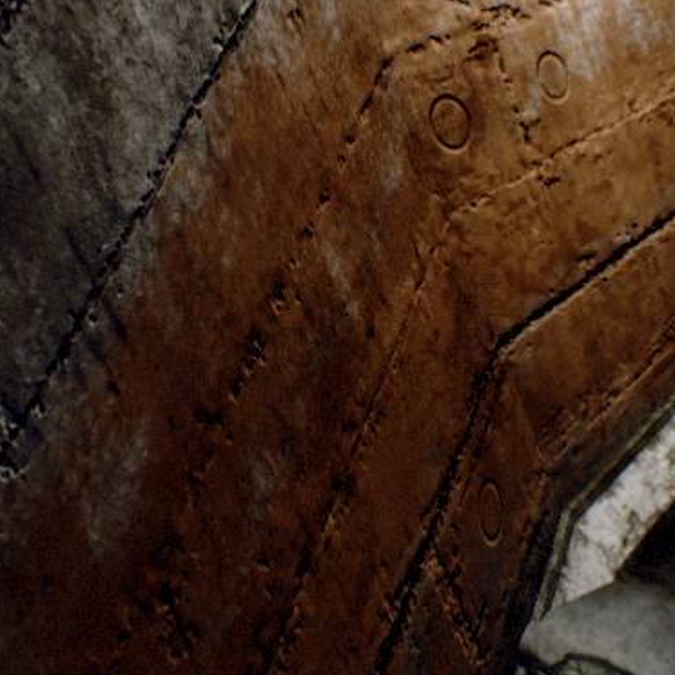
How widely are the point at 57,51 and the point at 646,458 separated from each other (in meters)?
1.59

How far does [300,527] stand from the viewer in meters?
1.04

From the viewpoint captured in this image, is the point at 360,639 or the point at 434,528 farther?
the point at 434,528

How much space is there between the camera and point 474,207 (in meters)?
1.27

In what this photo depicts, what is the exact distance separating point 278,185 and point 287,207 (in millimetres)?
41

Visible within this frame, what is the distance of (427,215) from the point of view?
3.93ft

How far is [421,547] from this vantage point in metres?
1.19

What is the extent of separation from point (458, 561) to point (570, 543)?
33 cm

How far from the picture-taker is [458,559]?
1243mm

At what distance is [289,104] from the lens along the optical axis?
1028mm

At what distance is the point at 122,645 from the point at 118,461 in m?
0.28

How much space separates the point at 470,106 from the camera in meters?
1.26

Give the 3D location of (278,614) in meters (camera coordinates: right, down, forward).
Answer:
(-0.10, 0.48, 1.02)

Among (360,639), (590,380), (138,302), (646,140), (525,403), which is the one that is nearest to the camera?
(138,302)

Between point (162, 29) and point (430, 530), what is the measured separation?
3.43 ft

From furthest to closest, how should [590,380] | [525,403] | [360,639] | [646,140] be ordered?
1. [646,140]
2. [590,380]
3. [525,403]
4. [360,639]

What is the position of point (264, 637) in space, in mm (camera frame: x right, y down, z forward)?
(-127, 511, 1009)

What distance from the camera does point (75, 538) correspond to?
85 centimetres

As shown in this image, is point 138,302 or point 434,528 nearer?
point 138,302

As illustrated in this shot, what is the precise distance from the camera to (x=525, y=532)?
1.35 m

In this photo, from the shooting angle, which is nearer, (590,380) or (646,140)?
(590,380)

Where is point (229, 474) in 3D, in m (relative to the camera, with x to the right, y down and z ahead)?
(-0.18, 0.23, 0.97)

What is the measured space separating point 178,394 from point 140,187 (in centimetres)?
33
